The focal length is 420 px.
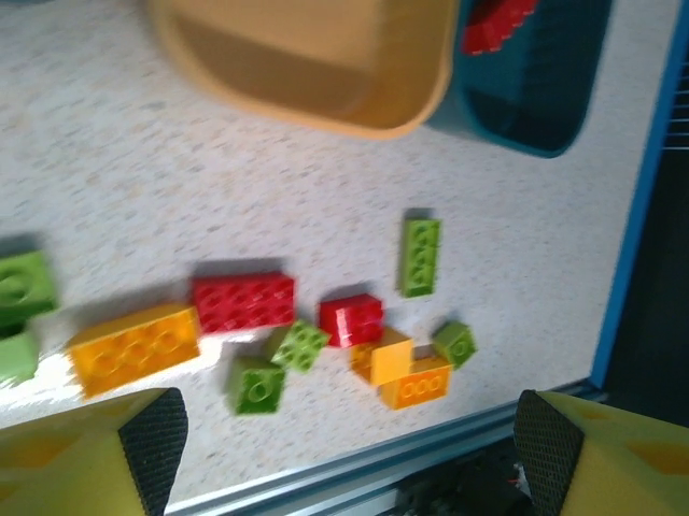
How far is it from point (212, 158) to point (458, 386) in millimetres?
324

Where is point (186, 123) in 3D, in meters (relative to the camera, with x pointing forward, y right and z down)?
(0.234, -0.088, -0.075)

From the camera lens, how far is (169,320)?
23.3 centimetres

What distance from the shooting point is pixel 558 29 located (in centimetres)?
34.6

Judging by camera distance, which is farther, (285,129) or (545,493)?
(285,129)

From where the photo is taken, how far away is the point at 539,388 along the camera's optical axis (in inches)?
20.42

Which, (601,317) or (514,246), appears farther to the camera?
(601,317)

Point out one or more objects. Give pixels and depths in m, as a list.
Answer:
- orange-yellow tray [312,65]: 0.263 m
- red brick [243,302]: 0.253 m
- metal rail [431,441]: 0.426 m

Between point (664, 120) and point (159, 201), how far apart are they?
0.64 metres

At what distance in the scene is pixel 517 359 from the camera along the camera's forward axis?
1.556 ft

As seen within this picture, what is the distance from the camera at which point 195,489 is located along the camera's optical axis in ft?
0.94

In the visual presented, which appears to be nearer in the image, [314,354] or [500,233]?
[314,354]

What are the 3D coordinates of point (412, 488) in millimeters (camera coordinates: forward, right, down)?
(407, 67, 226)

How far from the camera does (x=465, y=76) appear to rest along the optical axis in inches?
13.19

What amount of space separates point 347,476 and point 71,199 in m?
0.31

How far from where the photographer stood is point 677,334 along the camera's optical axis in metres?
0.56

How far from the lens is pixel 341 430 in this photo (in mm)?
349

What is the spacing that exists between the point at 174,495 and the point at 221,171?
0.22m
